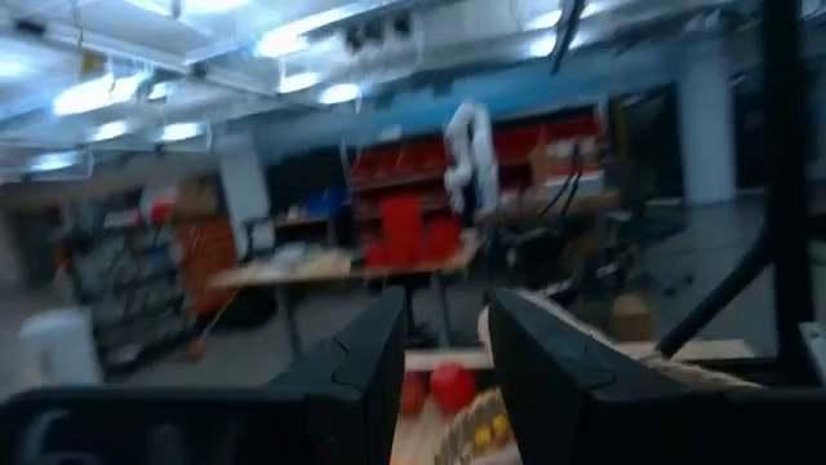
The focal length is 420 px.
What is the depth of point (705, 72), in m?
3.82
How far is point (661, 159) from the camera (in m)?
3.99
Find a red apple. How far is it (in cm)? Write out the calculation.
Location: (414, 385)
Opposite edges: (411, 415), (415, 373)
Size in the image = √((415 - 411)² + (415 - 373)²) = 42 px
Physical size ≈ 7.2 cm
Depth = focal length × physical size / size in the image = 420 × 7.2 / 42 = 72.0 cm
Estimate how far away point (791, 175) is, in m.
0.56
